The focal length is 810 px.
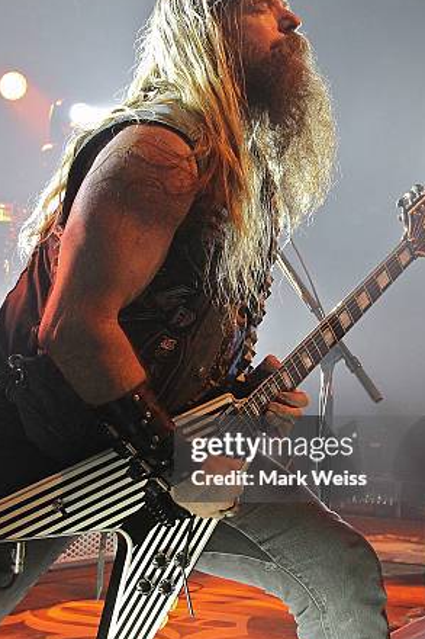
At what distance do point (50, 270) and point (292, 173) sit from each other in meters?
0.64

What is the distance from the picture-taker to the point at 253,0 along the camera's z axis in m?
1.57

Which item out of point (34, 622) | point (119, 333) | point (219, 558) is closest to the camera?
point (119, 333)

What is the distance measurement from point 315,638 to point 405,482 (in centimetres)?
172

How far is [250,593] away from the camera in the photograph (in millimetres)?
3227

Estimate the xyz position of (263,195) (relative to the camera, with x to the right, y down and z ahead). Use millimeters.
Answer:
(99, -243, 1589)

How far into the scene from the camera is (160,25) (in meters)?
1.59

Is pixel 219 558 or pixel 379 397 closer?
pixel 219 558

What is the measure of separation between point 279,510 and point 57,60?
190 cm

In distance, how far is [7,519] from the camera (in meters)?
1.23

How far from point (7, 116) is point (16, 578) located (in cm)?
200

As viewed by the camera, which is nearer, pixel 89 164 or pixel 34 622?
pixel 89 164

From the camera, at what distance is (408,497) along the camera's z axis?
3.15 meters

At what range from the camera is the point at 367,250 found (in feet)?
7.83

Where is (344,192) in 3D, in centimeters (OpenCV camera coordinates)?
(39, -38, 241)

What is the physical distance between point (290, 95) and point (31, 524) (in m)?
0.95

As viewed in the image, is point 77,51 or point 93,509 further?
point 77,51

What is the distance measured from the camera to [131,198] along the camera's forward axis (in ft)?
3.85

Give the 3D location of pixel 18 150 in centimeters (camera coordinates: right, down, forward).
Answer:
(-67, -58, 282)

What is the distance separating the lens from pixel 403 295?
8.22 feet

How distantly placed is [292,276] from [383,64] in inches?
29.1

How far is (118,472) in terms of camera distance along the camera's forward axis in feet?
4.19

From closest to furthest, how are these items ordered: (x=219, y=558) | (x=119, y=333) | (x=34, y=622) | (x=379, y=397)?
(x=119, y=333), (x=219, y=558), (x=379, y=397), (x=34, y=622)
